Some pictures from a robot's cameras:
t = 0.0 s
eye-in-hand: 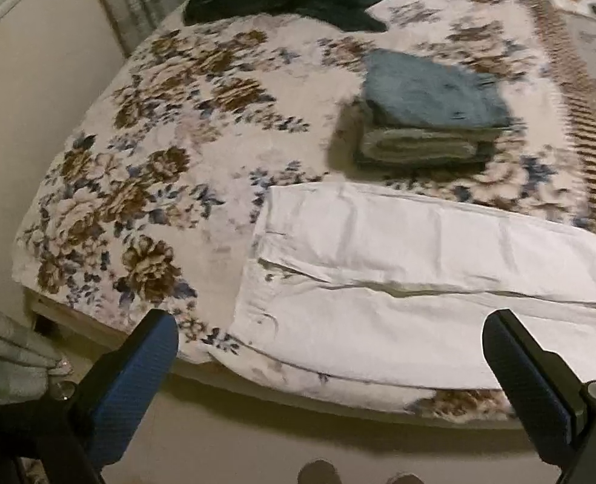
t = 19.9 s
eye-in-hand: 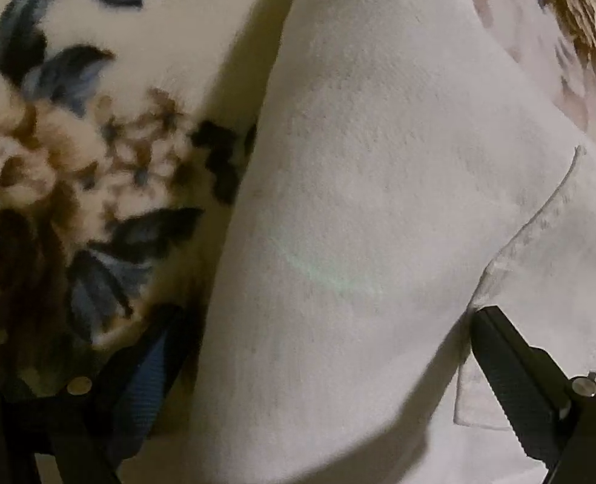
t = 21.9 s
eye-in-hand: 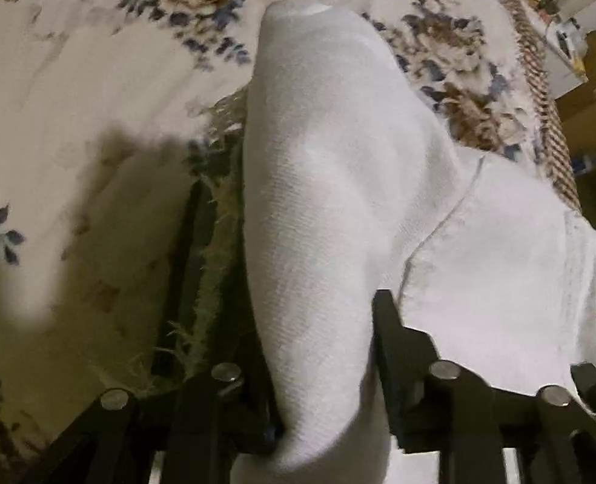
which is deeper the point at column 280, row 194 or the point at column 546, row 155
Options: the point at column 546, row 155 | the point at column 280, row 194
the point at column 546, row 155

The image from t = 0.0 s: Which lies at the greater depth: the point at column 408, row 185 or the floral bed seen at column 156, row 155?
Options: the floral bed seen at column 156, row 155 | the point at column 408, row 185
the floral bed seen at column 156, row 155

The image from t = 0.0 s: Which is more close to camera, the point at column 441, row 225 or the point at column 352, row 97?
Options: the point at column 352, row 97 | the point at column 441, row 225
the point at column 441, row 225

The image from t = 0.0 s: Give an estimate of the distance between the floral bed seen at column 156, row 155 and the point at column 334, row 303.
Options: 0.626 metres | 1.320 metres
0.626 metres

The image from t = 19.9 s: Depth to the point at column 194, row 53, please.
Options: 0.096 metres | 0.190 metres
0.096 metres

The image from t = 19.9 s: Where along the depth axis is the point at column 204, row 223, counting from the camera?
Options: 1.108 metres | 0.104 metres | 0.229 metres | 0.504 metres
0.104 metres

